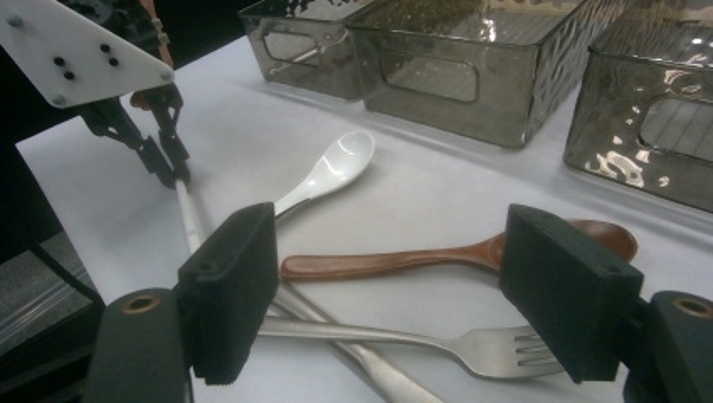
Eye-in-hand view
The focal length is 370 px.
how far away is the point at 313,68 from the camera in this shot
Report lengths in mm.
363 mm
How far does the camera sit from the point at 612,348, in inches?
2.7 in
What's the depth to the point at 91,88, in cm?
21.9 cm
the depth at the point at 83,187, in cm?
33.9 cm
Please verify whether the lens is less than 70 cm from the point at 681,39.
yes
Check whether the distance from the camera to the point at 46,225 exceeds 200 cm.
no
